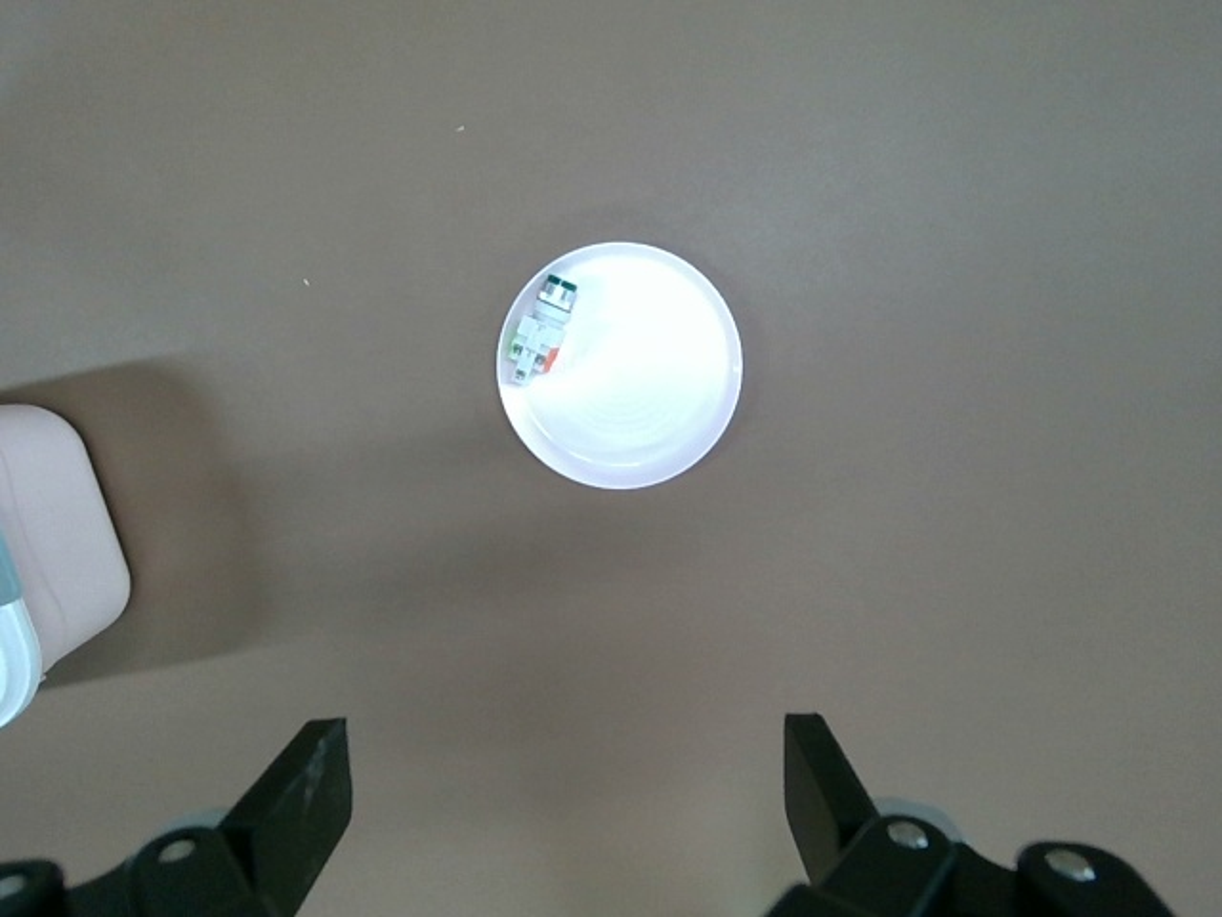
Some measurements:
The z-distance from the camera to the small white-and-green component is 53.3 centimeters.
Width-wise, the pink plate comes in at 18.4 centimeters.
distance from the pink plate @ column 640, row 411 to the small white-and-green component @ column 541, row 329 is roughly 10.1 centimeters
